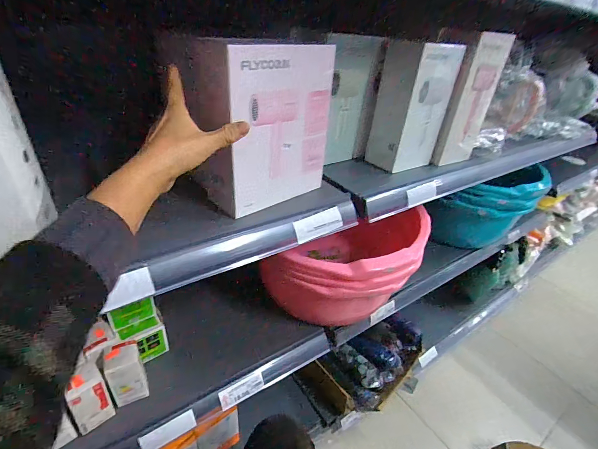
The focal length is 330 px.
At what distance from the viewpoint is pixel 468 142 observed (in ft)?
2.446

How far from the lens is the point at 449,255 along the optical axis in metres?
1.106

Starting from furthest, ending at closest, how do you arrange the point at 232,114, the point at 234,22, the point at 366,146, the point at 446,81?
the point at 366,146, the point at 446,81, the point at 234,22, the point at 232,114

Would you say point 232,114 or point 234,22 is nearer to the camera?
point 232,114

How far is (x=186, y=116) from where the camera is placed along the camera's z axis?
0.371 metres

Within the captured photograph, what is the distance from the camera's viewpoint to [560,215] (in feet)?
5.233

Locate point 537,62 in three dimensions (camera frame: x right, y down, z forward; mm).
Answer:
(761, -516, 1045)

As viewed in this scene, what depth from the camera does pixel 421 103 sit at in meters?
0.611

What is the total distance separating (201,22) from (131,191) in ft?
1.191

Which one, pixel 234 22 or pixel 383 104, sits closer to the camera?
pixel 234 22

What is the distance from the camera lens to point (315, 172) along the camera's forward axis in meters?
0.550

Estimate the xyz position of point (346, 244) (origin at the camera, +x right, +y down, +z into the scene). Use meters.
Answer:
(0.124, 0.051, 0.852)

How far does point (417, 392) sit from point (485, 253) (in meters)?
0.528

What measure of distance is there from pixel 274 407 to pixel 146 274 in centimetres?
74.5

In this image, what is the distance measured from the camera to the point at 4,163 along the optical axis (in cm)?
29.6

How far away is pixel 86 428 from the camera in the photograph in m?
0.532

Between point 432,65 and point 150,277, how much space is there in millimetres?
562

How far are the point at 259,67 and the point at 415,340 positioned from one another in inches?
35.69

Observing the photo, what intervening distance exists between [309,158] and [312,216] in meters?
0.093

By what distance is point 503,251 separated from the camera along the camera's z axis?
1.225m

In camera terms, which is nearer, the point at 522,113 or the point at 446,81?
the point at 446,81

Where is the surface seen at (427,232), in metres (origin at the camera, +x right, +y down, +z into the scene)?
(0.278, 0.018, 0.709)

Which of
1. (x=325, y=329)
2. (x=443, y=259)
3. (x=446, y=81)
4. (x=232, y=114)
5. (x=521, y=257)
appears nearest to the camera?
(x=232, y=114)
